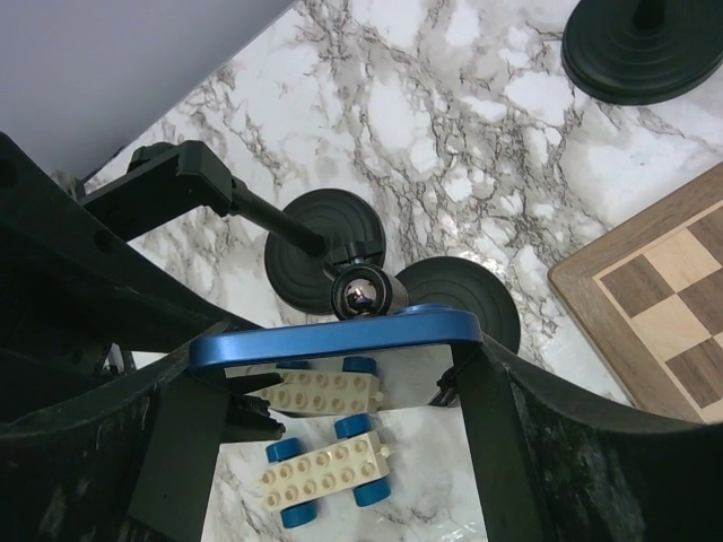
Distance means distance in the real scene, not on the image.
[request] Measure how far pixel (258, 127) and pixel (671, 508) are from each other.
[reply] I'd say 0.470 meters.
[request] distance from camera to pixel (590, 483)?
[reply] It's about 0.059 meters away.
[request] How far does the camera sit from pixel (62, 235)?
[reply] Around 0.129 meters.
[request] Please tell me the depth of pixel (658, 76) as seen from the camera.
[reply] It's roughly 0.312 meters from the lens.
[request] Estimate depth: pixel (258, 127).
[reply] Its depth is about 0.459 meters.
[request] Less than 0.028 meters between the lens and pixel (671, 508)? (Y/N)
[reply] N.
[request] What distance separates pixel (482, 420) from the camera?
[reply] About 0.112 meters.
